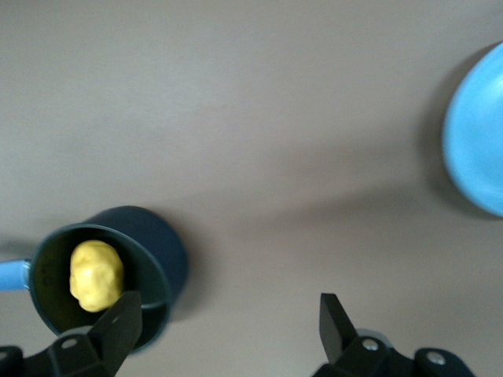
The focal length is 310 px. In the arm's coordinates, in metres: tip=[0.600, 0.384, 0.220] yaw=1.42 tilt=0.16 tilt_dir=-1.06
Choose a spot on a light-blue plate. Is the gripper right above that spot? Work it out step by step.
Light-blue plate: at (472, 140)
Spot straight below the gripper: (265, 199)
Error right in the image ≈ 0.229 m
Error up in the image ≈ 0.072 m
Image right, in the arm's axes = (cos(yaw), sin(yaw)) = (cos(1.42), sin(1.42)) = (0.150, 0.989)
Image up, in the arm's axes = (-sin(yaw), cos(yaw)) = (-0.989, 0.150)
Move = error right * image right + error up * image up = 0.229 * (0.150, 0.989) + 0.072 * (-0.989, 0.150) = (-0.037, 0.237) m
New position = tip + move = (0.600, 0.384) + (-0.037, 0.237) = (0.563, 0.621) m
Length of the move = sqrt((-0.037)^2 + 0.237^2) = 0.240 m
Lined up (within 0.02 m)? 0.240 >= 0.02, so no
